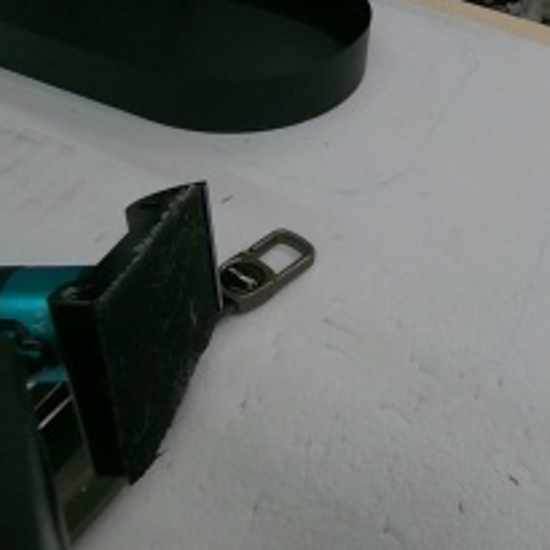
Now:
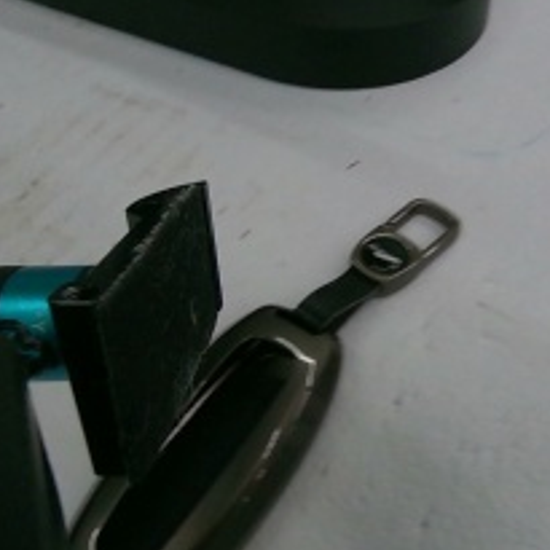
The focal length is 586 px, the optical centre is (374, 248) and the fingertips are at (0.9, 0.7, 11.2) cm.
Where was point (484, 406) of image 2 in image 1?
[320, 408]
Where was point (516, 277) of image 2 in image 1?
[360, 297]
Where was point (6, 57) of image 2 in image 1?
out of view
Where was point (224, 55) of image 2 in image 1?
[116, 98]
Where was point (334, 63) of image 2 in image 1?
[220, 108]
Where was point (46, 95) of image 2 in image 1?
out of view
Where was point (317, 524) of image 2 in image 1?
[158, 510]
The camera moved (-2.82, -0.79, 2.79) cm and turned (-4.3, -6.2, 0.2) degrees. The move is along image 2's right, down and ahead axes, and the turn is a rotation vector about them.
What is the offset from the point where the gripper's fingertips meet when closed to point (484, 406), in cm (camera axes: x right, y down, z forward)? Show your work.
Same point in image 1: (320, 408)
Lens distortion: small
With the camera's turn undone = (320, 408) rotated by (4.3, 6.2, -0.2) degrees = (384, 361)
Parallax in x = 384 − 484 = -100 px
Pixels from centre = 384 − 374 = 10 px
Depth = (focal length × move right − pixels from centre × move ahead) ÷ parallax = (586 × (-2.82) − 10 × 2.79) ÷ (-100) = (-1652.52 − 27.9) ÷ (-100) = -1680.42 ÷ (-100) = 16.8 cm
Right of the camera = (x − centre x) × depth ÷ focal length = (484 − 374) × 16.8 ÷ 586 = 3.2 cm
Down from the camera = (y − centre y) × depth ÷ focal length = (406 − 248) × 16.8 ÷ 586 = 4.5 cm
Offset = (right, down, depth) − fingertips = (3.2, 4.5, 16.8) − (0.9, 0.7, 11.2) = (2.3, 3.8, 5.6) cm
Would closing now pinch that exact spot? no
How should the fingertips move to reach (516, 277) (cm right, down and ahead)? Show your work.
Same point in image 1: (360, 297)
Lens distortion: small
With the camera's turn undone = (360, 297) rotated by (4.3, 6.2, -0.2) degrees = (424, 253)
Parallax in x = 424 − 516 = -92 px
Pixels from centre = 424 − 374 = 50 px
Depth = (focal length × move right − pixels from centre × move ahead) ÷ parallax = (586 × (-2.82) − 50 × 2.79) ÷ (-92) = (-1652.52 − 139.5) ÷ (-92) = -1792.02 ÷ (-92) = 19.5 cm
Right of the camera = (x − centre x) × depth ÷ focal length = (516 − 374) × 19.5 ÷ 586 = 4.7 cm
Down from the camera = (y − centre y) × depth ÷ focal length = (277 − 248) × 19.5 ÷ 586 = 1.0 cm
Offset = (right, down, depth) − fingertips = (4.7, 1.0, 19.5) − (0.9, 0.7, 11.2) = (3.8, 0.3, 8.3) cm
Would closing now pinch that exact spot? no
